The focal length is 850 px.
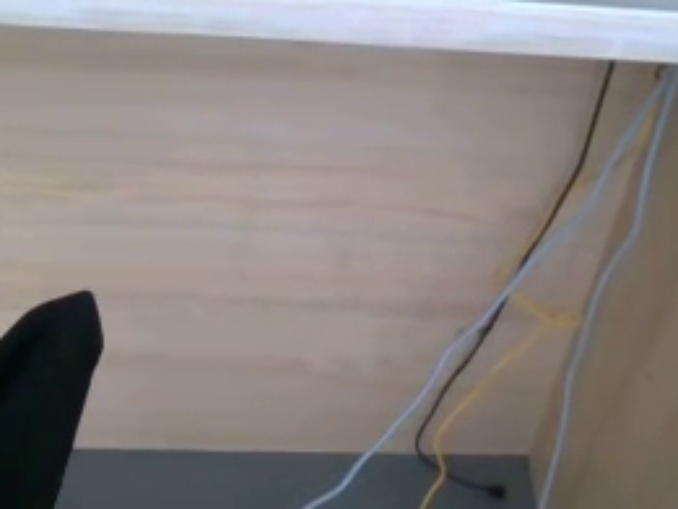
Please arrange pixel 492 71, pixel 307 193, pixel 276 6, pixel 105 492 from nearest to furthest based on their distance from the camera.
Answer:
1. pixel 276 6
2. pixel 492 71
3. pixel 307 193
4. pixel 105 492

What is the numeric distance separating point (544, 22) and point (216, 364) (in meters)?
0.92

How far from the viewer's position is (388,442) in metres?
1.25

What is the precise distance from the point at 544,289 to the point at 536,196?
13.2 cm

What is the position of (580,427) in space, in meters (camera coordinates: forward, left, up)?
(1.049, -0.298, -0.213)

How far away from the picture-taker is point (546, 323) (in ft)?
3.52

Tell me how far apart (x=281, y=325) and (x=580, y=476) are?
41.1cm

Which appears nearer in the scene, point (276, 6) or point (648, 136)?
point (276, 6)

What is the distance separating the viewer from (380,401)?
1188mm

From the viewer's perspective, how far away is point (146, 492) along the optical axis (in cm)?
121.7

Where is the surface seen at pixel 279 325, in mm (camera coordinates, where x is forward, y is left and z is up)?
(1096, 71, -92)

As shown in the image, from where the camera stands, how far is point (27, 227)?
3.260ft

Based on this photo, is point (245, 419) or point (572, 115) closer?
point (572, 115)

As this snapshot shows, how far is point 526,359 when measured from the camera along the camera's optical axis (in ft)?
3.69

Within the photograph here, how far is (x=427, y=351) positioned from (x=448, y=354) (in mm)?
27

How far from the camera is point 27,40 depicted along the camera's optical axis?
856mm

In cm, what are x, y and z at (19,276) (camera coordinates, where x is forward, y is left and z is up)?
(104.2, 36.8, -2.9)

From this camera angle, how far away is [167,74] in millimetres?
870

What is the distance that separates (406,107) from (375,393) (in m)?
0.44

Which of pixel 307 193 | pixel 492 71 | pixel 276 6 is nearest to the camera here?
pixel 276 6

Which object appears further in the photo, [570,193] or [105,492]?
[105,492]

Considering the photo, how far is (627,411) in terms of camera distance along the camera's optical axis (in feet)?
2.99

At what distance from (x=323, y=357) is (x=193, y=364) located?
169 mm
